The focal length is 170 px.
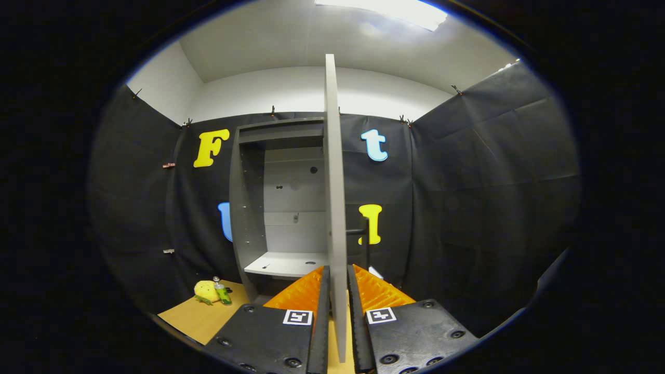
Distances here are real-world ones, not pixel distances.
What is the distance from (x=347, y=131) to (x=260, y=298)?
1.253m

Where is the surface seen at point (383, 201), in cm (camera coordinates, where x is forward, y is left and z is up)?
(113.8, -32.1, -6.3)

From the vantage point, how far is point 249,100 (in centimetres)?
105.3

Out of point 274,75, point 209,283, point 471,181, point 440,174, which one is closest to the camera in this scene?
point 209,283

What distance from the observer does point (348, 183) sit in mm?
1107

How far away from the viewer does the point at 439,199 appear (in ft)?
3.102

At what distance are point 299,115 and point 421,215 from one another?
116.8 cm

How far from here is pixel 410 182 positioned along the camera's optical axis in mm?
1182

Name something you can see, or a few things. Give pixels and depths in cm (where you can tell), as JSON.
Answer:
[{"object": "grey back panel", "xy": [294, 198], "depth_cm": 81.3}, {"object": "dark handle", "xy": [361, 230]}, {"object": "shoe cabinet door", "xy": [335, 208]}, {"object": "pale shelf", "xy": [285, 263], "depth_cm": 62.7}, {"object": "wooden floor", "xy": [200, 317]}, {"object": "little green bottle", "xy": [223, 294], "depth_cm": 53.1}]

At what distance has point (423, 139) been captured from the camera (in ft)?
3.583

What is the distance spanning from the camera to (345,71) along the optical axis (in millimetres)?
1284

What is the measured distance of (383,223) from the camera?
1.127 metres

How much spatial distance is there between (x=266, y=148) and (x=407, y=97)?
1469mm

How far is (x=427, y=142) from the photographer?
3.438 feet

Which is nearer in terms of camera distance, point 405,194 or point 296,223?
point 296,223

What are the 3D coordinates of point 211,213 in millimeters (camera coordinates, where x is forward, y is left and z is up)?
(865, 800, -142)

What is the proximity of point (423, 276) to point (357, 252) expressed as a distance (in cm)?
54.4

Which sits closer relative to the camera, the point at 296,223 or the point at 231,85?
the point at 296,223
